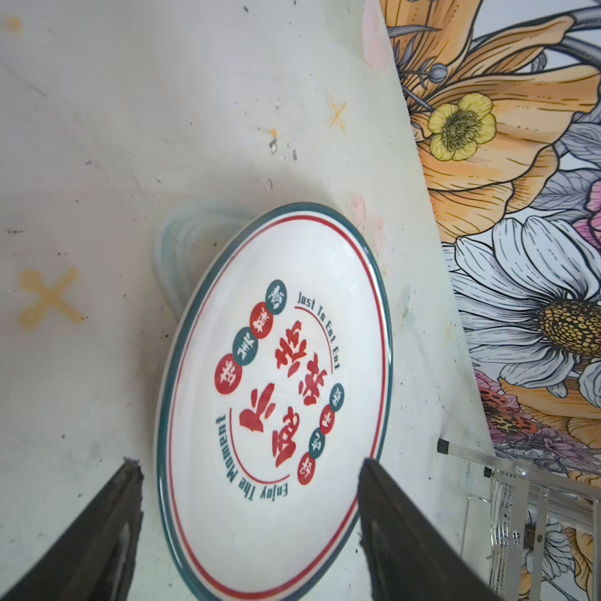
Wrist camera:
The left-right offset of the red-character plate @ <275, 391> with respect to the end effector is 0.6 inches to the right.
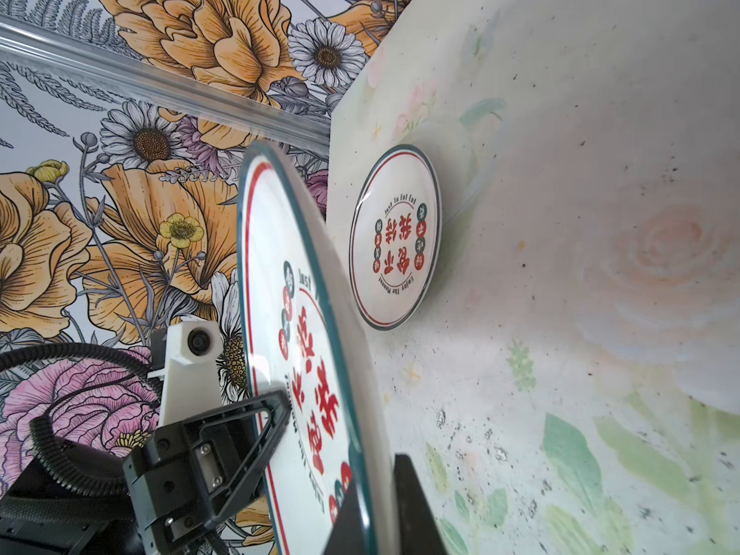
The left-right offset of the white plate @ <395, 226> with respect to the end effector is 0.8 inches to the right.
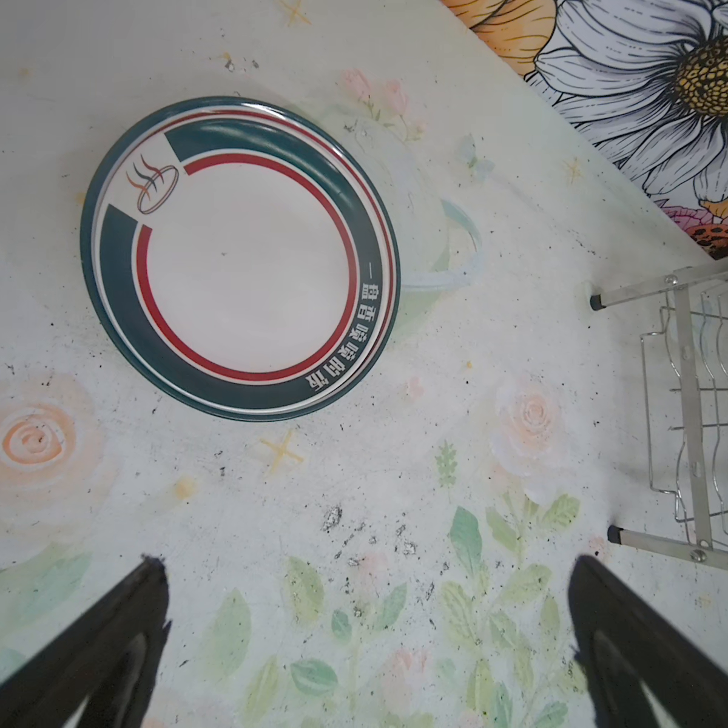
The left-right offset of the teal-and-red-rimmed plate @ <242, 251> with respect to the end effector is 3.4 inches to the left.
